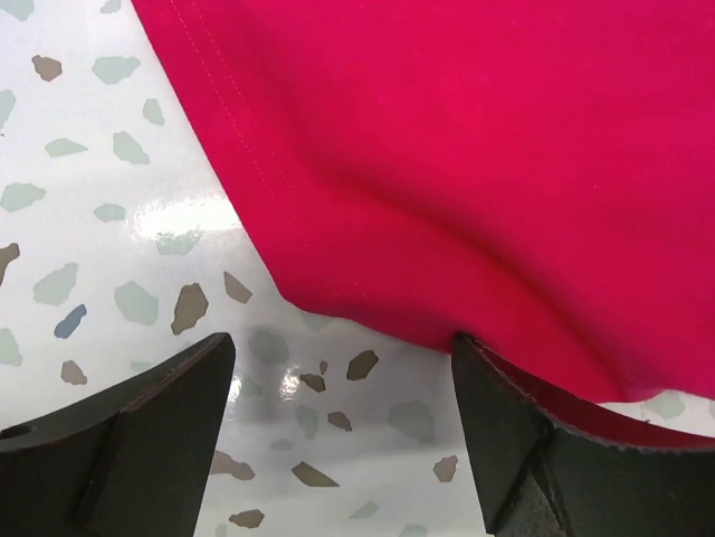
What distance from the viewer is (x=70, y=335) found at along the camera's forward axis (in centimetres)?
16.4

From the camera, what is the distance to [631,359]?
15.1cm

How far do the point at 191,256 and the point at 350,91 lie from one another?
8.3cm

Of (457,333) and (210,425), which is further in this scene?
(457,333)

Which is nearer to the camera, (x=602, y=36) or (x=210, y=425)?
(x=210, y=425)

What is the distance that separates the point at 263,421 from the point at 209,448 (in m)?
0.041

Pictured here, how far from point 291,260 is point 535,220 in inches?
3.41

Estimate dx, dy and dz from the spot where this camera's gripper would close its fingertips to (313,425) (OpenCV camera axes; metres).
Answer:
(-0.011, 0.034, 0.016)

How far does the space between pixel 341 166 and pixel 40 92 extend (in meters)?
0.114

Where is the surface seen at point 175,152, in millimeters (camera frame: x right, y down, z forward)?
(-69, -44, 158)

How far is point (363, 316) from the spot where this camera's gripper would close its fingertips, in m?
0.015

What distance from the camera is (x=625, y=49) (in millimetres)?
149

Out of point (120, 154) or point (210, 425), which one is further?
point (120, 154)

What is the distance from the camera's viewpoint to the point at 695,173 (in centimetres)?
14.9

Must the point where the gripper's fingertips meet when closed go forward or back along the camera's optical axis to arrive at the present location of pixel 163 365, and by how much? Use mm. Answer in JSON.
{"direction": "back", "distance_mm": 38}

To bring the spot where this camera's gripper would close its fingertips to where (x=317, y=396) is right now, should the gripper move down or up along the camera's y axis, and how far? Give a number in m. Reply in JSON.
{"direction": "down", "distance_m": 0.022}

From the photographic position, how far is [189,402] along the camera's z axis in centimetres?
10.9

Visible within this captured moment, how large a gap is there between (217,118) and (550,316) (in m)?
0.139

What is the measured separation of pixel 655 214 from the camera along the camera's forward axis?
0.149 m

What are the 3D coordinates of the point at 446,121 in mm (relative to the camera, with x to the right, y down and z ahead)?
(28, -52, 151)

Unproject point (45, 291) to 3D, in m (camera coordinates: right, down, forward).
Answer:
(-0.121, 0.007, 0.163)

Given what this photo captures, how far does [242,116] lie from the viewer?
155mm

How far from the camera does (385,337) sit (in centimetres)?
16.1

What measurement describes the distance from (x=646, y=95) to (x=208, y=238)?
0.163 meters

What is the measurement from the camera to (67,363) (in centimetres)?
16.4
